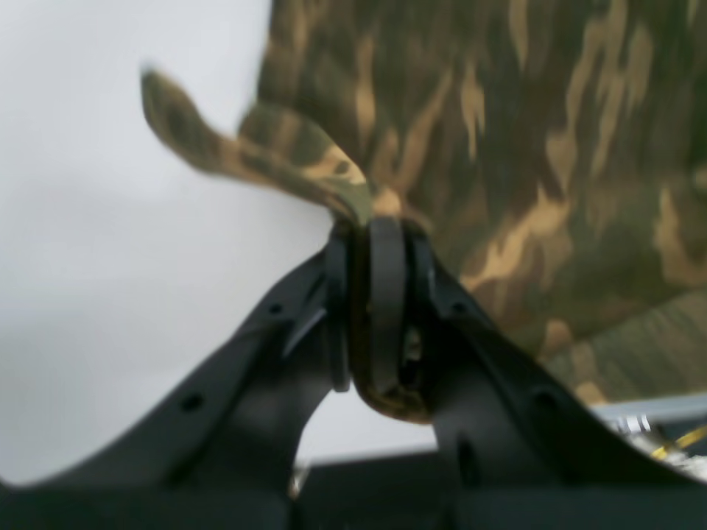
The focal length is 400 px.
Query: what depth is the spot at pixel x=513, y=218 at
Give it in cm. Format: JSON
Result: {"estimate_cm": 19.5}
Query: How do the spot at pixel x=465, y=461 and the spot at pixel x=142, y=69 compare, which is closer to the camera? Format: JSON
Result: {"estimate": "spot at pixel x=465, y=461"}
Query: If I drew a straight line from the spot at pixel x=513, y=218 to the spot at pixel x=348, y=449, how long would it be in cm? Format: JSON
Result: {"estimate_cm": 15.7}
